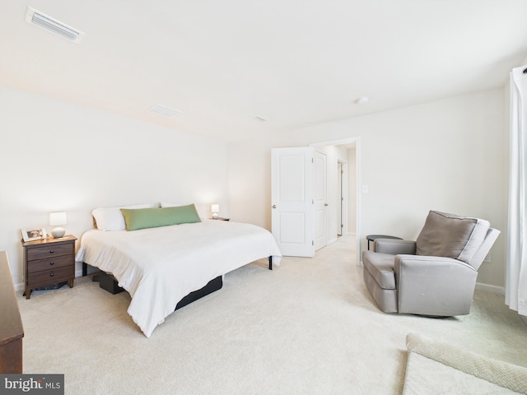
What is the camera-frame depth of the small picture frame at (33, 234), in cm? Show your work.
Edge pixels: (21, 236), (46, 232)
Actual size parallel to the image plane ≈ 31.7 cm
Size in pixels = √((46 − 21)² + (236 − 232)²) = 25 px
Focal length ≈ 220 px
Distance from the camera = focal length × actual size ÷ size in pixels = 220 × 31.7 ÷ 25 = 279.0 cm
